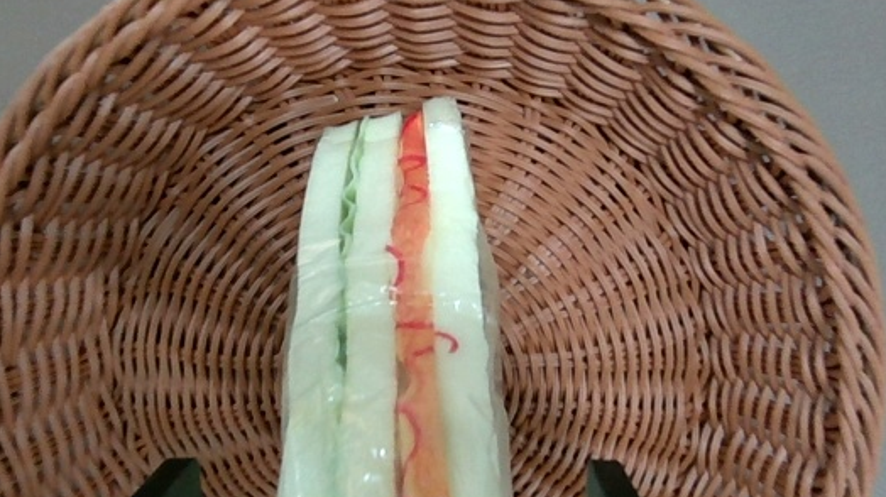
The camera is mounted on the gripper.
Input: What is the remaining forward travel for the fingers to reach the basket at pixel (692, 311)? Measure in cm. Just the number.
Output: 7.8
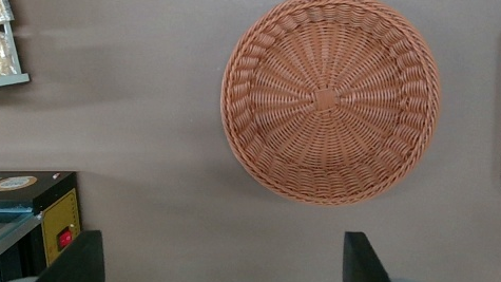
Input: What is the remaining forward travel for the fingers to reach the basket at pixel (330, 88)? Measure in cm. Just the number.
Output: 43.2
